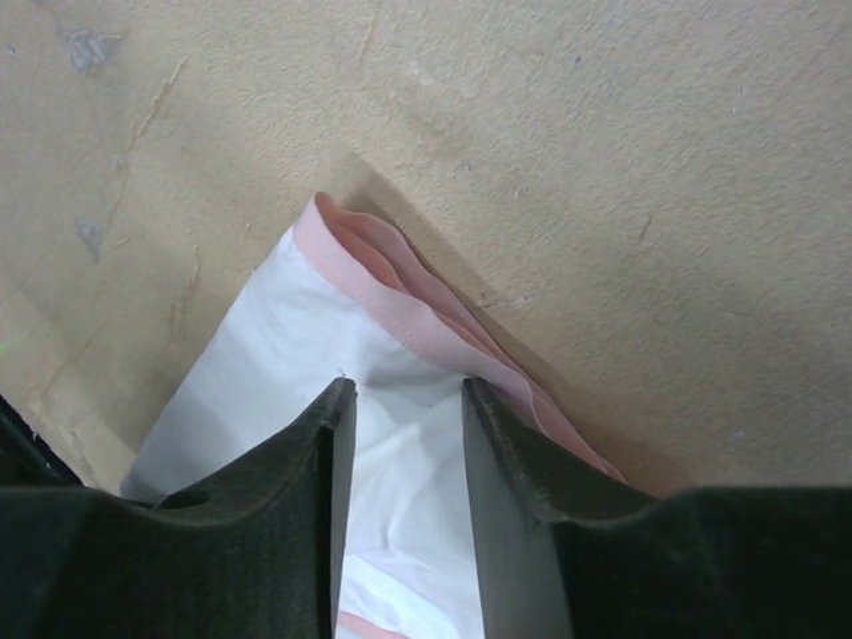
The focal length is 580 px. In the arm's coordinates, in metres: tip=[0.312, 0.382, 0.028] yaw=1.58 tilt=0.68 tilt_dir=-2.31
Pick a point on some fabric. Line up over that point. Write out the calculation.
Fabric: pixel (344, 312)
Spot straight below the gripper: (421, 377)
Error right in the image: about -0.022 m
Error up in the image: about 0.015 m
Image right, in the arm's axes = (cos(yaw), sin(yaw)) = (cos(1.58), sin(1.58)) = (-0.009, 1.000)
Image up, in the arm's axes = (-sin(yaw), cos(yaw)) = (-1.000, -0.009)
Move = error right * image right + error up * image up = -0.022 * (-0.009, 1.000) + 0.015 * (-1.000, -0.009) = (-0.015, -0.022) m
New position = tip + move = (0.312, 0.382) + (-0.015, -0.022) = (0.297, 0.360) m
Distance to move = sqrt((-0.015)^2 + (-0.022)^2) = 0.027 m
Lined up already (within 0.02 m)? 0.027 >= 0.02, so no
